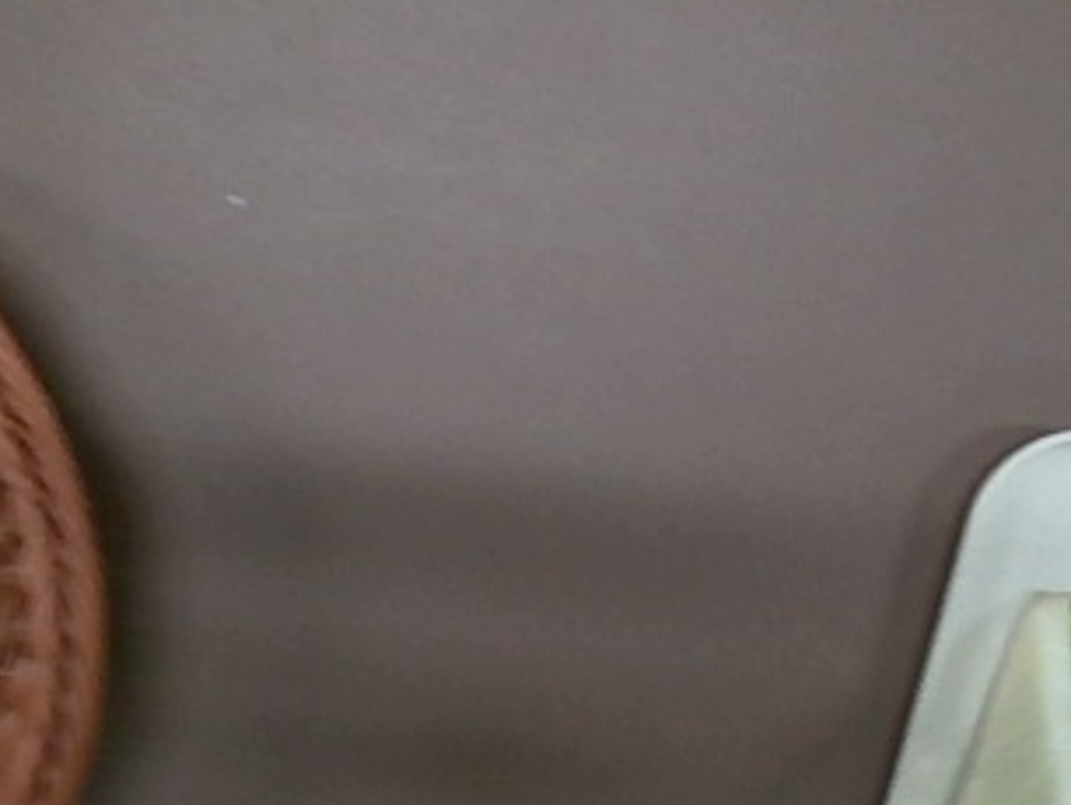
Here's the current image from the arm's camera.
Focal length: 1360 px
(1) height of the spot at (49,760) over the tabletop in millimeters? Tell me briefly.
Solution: The spot at (49,760) is 56 millimetres above the tabletop.
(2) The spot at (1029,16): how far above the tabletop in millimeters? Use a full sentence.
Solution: Measured up from the tabletop, the spot at (1029,16) is at 0 millimetres.
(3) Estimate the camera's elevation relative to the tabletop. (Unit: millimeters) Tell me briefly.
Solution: The camera is 427 millimetres above the tabletop.
